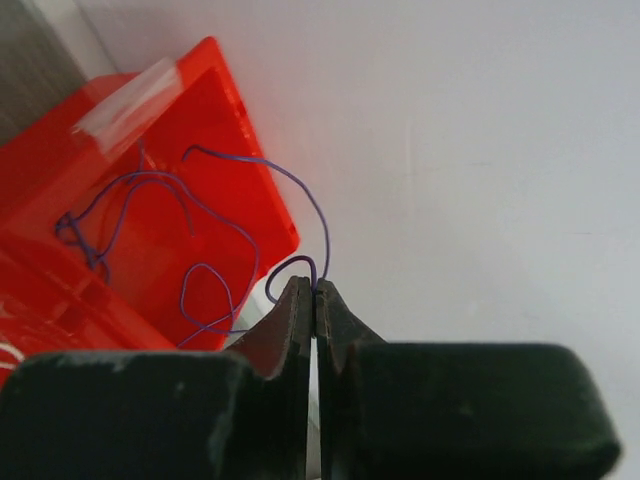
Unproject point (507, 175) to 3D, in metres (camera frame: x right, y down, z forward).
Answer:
(0.095, -0.034, 0.199)

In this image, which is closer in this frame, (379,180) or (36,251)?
(36,251)

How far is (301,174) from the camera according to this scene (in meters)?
0.245

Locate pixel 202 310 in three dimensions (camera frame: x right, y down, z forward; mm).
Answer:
(-82, 47, 271)

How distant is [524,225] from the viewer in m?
0.218

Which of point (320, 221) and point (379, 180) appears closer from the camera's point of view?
point (379, 180)

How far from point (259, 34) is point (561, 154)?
6.03 inches

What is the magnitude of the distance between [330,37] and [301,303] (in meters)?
0.126

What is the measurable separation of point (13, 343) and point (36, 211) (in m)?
0.083

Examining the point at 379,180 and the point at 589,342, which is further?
the point at 589,342

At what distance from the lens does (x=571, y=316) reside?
25.9 centimetres

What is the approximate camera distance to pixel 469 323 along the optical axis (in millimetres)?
301

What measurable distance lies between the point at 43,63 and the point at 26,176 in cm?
9.3

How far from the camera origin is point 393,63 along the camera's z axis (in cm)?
17.6

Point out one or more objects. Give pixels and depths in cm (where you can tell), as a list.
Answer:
- back wall (480, 150): 19.4 cm
- thin purple cable (189, 221)
- red bin (140, 180): 23.4 cm

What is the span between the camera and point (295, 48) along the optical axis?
0.186 meters

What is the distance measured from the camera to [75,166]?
0.393 ft

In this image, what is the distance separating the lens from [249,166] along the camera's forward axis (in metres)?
0.219
